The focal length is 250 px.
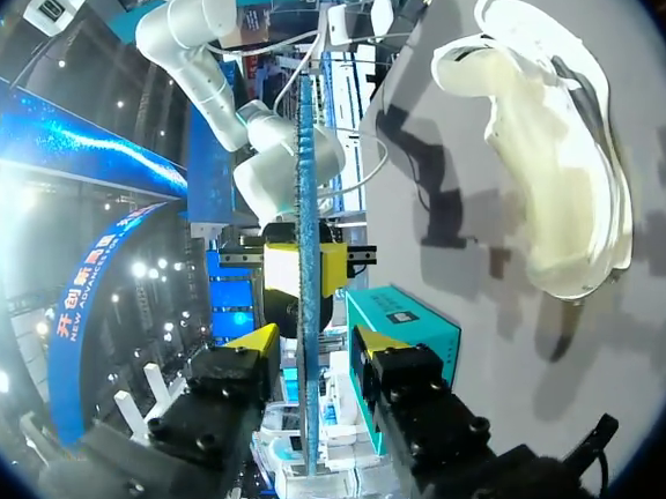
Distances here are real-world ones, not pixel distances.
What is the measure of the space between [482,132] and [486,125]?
0.013 m

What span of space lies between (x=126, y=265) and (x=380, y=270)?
4.643 metres

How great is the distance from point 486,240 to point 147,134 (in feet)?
18.156

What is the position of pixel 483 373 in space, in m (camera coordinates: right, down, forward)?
(0.236, 0.197, 0.294)

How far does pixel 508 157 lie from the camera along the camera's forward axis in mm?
138

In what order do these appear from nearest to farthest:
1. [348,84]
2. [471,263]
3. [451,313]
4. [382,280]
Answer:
[471,263] → [451,313] → [382,280] → [348,84]

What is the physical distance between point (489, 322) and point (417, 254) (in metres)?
0.264

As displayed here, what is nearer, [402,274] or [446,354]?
[446,354]

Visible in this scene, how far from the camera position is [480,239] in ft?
1.041

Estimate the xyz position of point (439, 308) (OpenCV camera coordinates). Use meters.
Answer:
(0.213, 0.120, 0.445)

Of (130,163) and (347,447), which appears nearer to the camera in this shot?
(130,163)

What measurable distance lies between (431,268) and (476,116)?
309 millimetres

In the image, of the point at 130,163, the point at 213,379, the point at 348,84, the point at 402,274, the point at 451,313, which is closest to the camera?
the point at 213,379

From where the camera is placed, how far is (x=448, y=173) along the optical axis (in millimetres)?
381

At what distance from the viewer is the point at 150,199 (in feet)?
12.655

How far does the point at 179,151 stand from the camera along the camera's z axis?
4548mm

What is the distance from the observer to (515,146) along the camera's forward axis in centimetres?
13.5

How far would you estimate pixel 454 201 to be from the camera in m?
0.374

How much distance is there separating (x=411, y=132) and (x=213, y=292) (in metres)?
6.344

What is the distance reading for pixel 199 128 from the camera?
2243 mm

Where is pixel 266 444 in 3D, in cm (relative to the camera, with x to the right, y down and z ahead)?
(-151.1, 459.5, 422.7)

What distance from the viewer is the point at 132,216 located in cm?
336.9

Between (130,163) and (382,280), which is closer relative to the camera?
(382,280)
